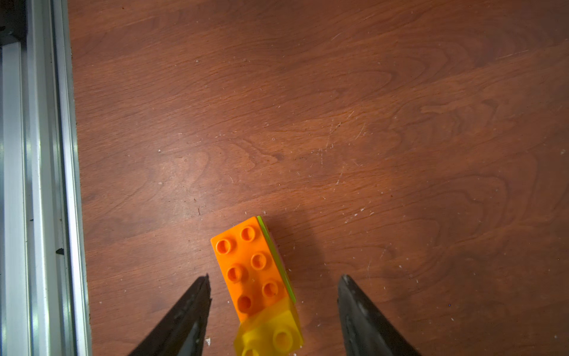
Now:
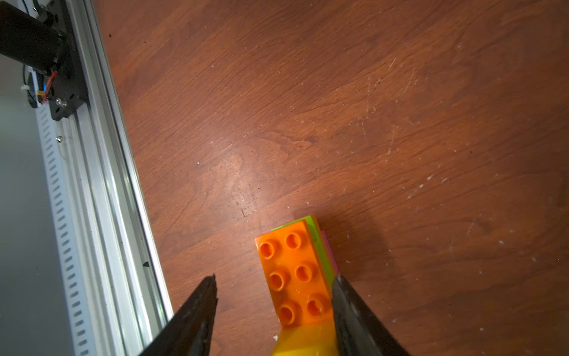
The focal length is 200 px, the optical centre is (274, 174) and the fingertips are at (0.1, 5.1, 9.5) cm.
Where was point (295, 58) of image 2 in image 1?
[277, 83]
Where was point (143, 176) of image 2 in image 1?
[85, 149]
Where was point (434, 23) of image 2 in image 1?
[382, 95]
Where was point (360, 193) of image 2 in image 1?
[310, 211]
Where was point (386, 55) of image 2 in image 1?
[347, 107]
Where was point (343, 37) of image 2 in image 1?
[319, 81]
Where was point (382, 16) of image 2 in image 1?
[350, 76]
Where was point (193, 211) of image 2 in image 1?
[141, 200]
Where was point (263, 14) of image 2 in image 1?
[257, 35]
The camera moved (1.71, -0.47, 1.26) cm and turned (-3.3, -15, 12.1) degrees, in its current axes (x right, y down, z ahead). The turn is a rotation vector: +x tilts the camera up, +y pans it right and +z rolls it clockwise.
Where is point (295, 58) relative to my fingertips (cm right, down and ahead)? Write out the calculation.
Match in image 1: (277, 83)
Lens distortion: small, but non-square pixels can throw off triangulation
Depth ≈ 18.9 cm
Right of the camera ≈ 2.0 cm
Down from the camera ≈ -10.2 cm
Offset = (right, down, depth) − fingertips = (2.0, -10.2, 18.9) − (0.1, 5.1, 9.5) = (1.9, -15.3, 9.4) cm
If I closed now, would that point be between the fingertips? no
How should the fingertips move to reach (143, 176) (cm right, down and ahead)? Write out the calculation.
Match in image 1: (85, 149)
Lens distortion: small
Corrected for the turn = (85, 149) rotated by (3.3, 15, -12.1) degrees = (163, 171)
Parallax in x = 163 − 143 = 20 px
Pixels from centre = 163 − 274 = -111 px
Depth = (focal length × move right − pixels from centre × move ahead) ÷ parallax = (200 × 1.71 − (-111) × 1.26) ÷ 20 = (342 − (-139.86)) ÷ 20 = 481.86 ÷ 20 = 24.1 cm
Right of the camera = (x − centre x) × depth ÷ focal length = (143 − 274) × 24.1 ÷ 200 = -15.8 cm
Down from the camera = (y − centre y) × depth ÷ focal length = (176 − 174) × 24.1 ÷ 200 = 0.2 cm
Offset = (right, down, depth) − fingertips = (-15.8, 0.2, 24.1) − (0.1, 5.1, 9.5) = (-15.9, -4.9, 14.6) cm
If I closed now, would that point be between the fingertips? no
